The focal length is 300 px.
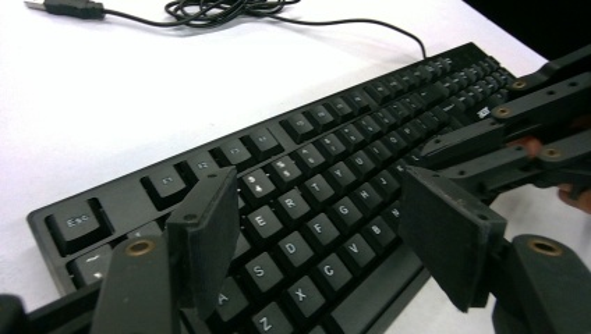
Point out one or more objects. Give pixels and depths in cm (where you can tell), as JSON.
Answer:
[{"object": "letter keys", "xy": [340, 173], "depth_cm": 17.7}, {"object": "cable", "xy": [230, 10]}]

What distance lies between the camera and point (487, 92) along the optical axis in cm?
29.2

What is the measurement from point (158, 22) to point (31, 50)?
82mm

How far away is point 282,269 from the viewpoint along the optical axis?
138 millimetres

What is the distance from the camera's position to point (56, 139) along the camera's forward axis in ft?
0.524

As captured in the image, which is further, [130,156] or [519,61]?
[519,61]

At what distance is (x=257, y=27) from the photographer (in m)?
0.276

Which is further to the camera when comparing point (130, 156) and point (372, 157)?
point (372, 157)

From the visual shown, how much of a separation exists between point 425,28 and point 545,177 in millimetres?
311

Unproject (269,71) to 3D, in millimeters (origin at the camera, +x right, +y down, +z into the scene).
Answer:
(-21, -78, 245)

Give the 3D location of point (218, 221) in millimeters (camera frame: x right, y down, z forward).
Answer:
(-20, 14, 80)

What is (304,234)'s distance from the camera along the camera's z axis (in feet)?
0.500

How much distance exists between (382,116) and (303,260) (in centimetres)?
12.7

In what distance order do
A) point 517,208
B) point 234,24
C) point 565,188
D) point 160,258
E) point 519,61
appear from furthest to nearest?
1. point 519,61
2. point 234,24
3. point 517,208
4. point 565,188
5. point 160,258

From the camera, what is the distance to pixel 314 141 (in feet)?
0.614

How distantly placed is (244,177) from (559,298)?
128 millimetres

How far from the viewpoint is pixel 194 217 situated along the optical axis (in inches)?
2.83

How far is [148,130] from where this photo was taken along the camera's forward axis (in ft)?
0.591
